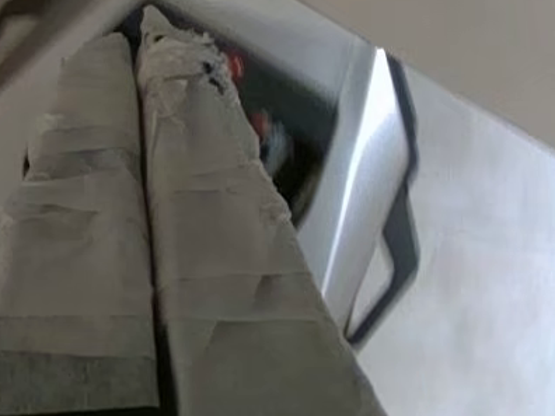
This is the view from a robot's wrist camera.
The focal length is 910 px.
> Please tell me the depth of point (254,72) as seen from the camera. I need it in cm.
103.6 centimetres
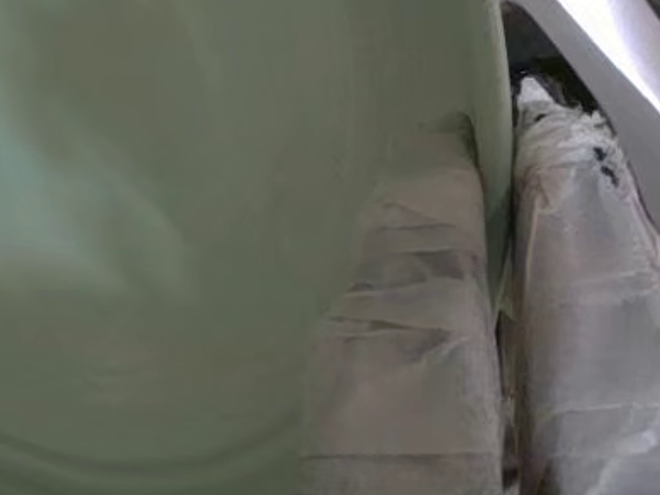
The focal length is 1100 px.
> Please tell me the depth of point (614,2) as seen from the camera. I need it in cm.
89.8 centimetres
